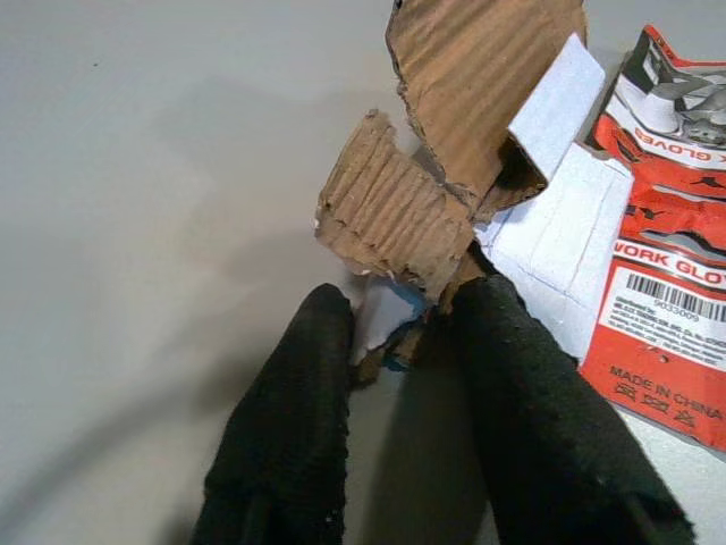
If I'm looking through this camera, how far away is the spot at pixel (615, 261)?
approximately 4.7 inches
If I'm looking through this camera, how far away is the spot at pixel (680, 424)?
approximately 3.7 inches
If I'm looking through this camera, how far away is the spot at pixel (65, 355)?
approximately 4.0 inches
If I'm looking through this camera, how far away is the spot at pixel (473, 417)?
approximately 2.8 inches
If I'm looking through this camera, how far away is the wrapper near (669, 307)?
approximately 4.3 inches
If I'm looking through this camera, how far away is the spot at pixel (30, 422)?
approximately 3.7 inches
